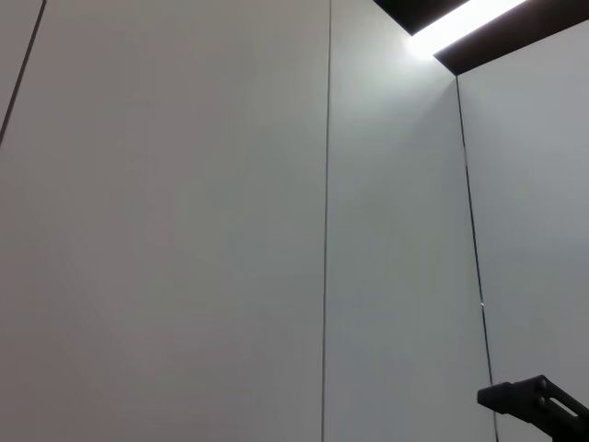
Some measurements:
**Question:** How far off is the bright light strip at (x=459, y=24) from whoever took this picture?
**Answer:** 2.713 m

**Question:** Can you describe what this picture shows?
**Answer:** The camera looks up at tall, plain panels with thin seams between them, with a lit strip overhead and part of a dark device at the lower right.

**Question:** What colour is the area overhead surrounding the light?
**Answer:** Very dark, almost black

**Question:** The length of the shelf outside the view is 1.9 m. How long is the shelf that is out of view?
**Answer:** 1.9 m

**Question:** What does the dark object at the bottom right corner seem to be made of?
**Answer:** Plastic or metal

